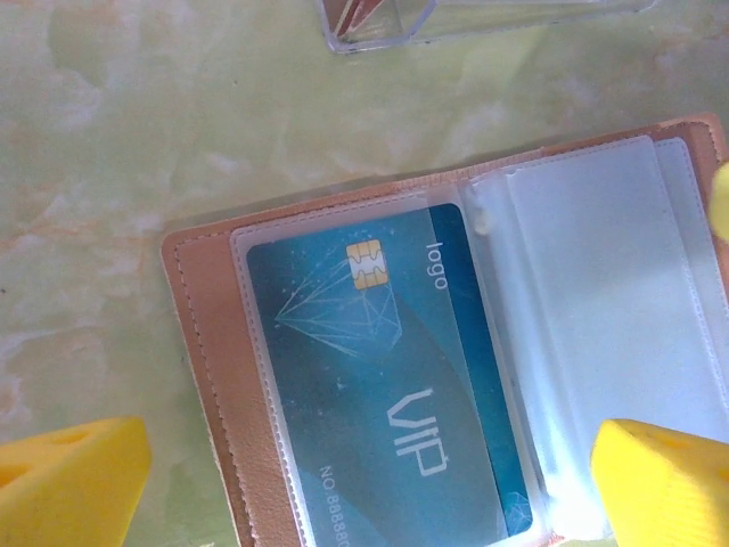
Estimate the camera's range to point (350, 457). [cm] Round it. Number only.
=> 11
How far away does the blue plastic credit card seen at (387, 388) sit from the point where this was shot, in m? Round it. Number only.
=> 0.11
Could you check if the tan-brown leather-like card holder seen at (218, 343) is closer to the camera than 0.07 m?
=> no
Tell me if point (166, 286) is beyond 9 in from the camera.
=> no
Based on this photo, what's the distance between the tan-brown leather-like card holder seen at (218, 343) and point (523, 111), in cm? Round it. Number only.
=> 10
